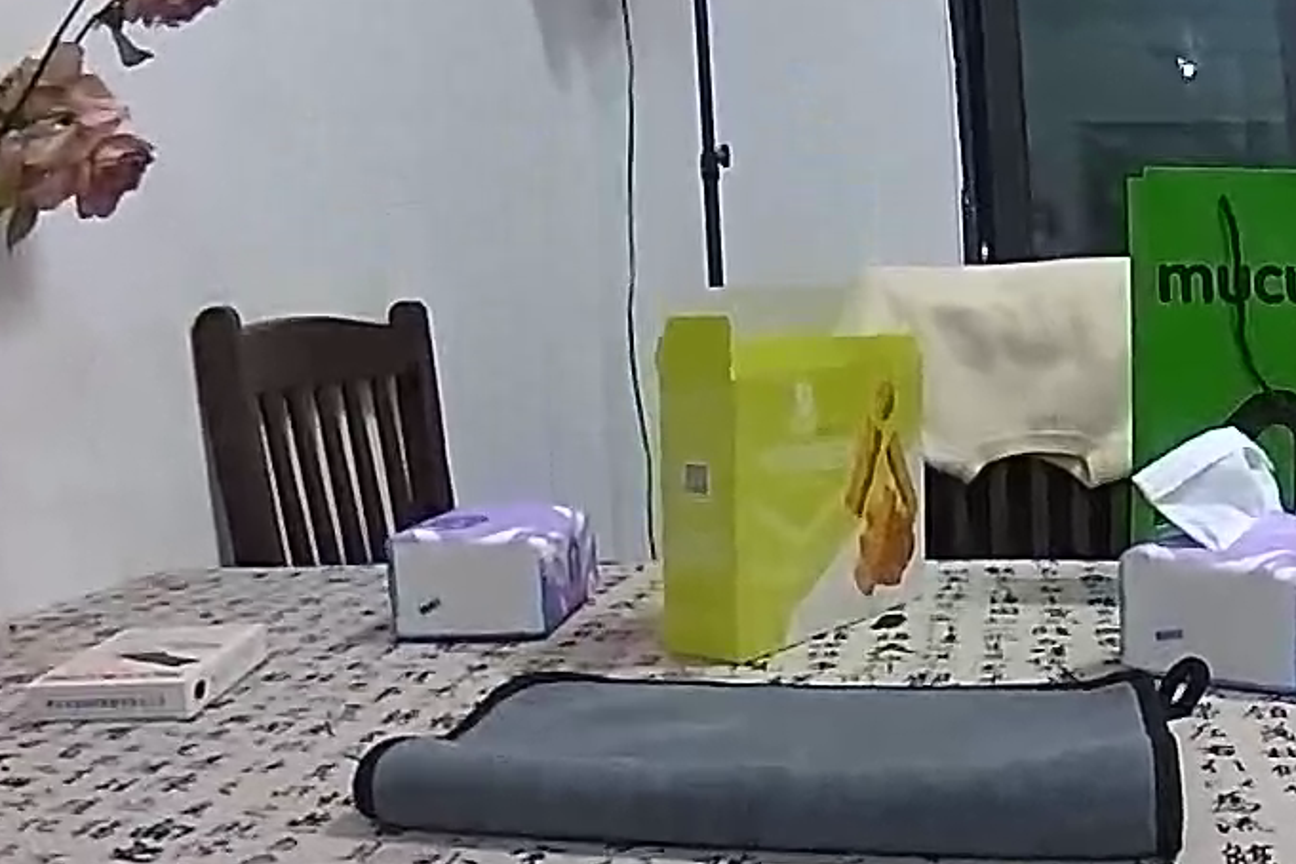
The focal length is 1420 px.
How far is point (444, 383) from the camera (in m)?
1.73
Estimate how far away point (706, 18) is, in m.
2.01
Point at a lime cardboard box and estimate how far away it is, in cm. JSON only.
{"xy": [794, 486], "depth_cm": 76.1}
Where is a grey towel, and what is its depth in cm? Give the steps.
Position in the image: (562, 762)
Opposite edges: (358, 771), (1176, 768)
Size in pixels = √((1176 − 358)² + (771 − 768)²) = 818 px
Real size ≈ 28.7 cm
Depth = focal length × real size / size in pixels = 1420 × 28.7 / 818 = 49.8 cm
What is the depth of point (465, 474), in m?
1.78
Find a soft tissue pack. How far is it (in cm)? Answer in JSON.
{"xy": [1281, 606], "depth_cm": 61.2}
